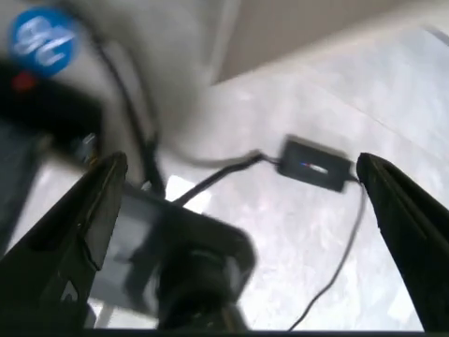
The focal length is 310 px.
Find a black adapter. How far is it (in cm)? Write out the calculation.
Position in the image: (311, 165)
Endpoints: (312, 183), (322, 149)
Size in pixels = √((322 − 312)² + (183 − 149)²) = 35 px
Actual size ≈ 9.6 cm
Depth = focal length × actual size / size in pixels = 310 × 9.6 / 35 = 85.0 cm
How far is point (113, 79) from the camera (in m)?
0.520
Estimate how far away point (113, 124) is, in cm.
53.9
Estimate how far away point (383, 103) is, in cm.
88.1
